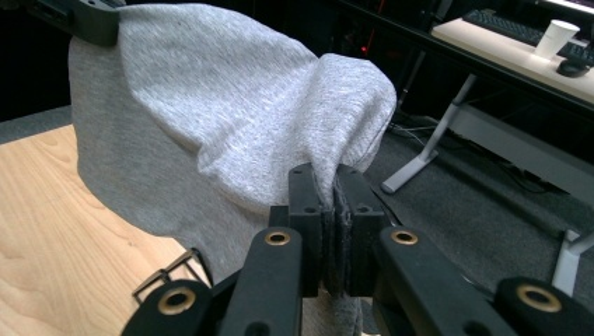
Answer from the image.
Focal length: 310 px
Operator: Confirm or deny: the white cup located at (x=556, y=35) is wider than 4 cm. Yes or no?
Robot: Yes
